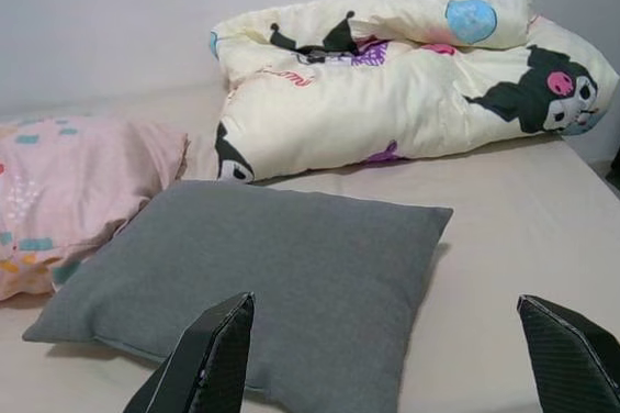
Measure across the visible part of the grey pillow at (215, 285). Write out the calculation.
True size ≈ 36.5 cm
Edges: (95, 254), (409, 336)
Size in pixels = √((409 - 95)² + (336 - 254)²) = 325 px
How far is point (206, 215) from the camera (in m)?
0.506
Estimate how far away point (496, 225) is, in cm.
64.0
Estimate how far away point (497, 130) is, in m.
0.726
